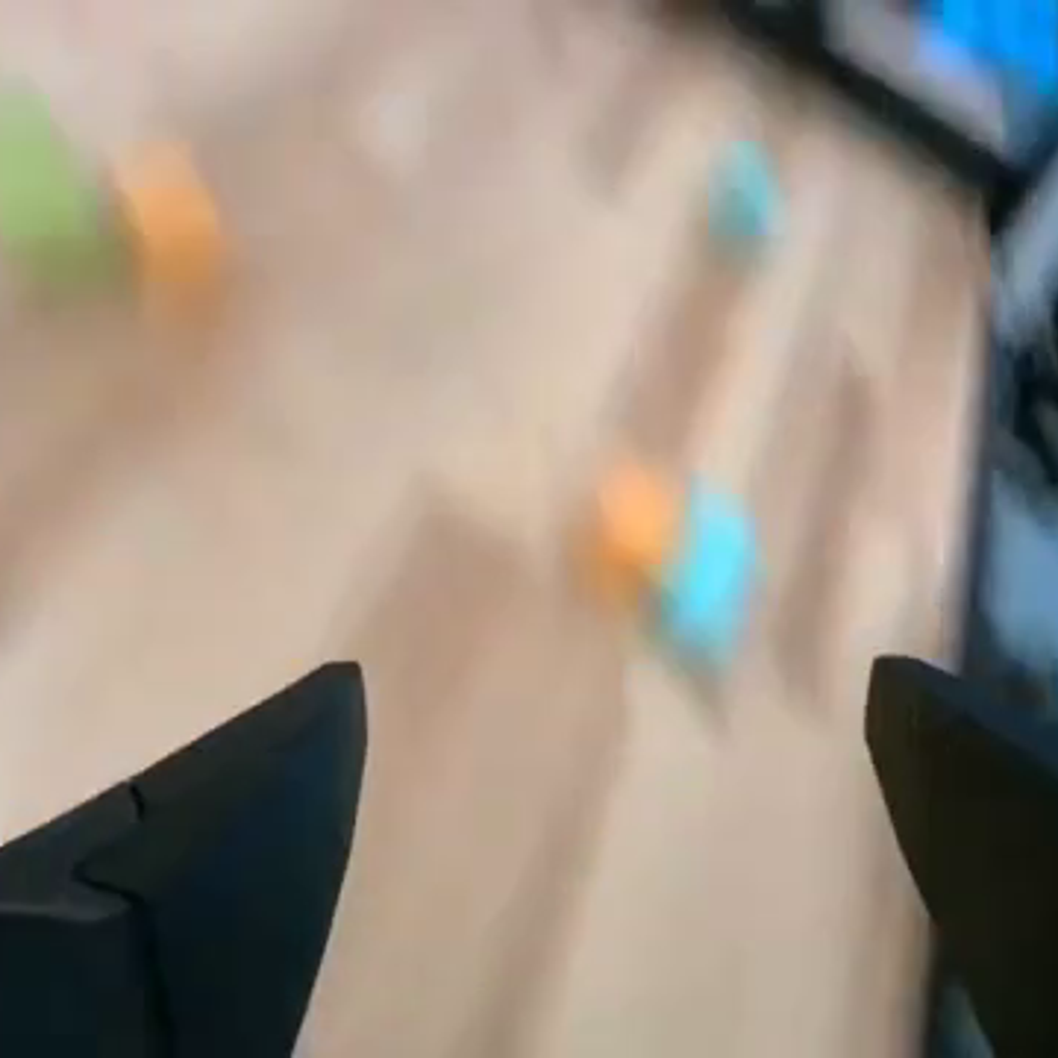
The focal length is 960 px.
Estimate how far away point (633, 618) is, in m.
0.366
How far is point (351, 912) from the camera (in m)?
0.275
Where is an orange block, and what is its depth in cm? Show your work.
Location: (171, 216)
Edge pixels: (130, 229), (215, 205)
Apparent span = sqrt((215 - 130)^2 + (229 - 205)^2) = 88 px
Actual span: about 3.1 cm
Depth = focal length * actual span / apparent span = 960 * 3.1 / 88 = 33.8 cm
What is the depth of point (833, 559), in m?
0.424
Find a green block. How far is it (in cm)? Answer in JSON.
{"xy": [45, 207], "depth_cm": 32.0}
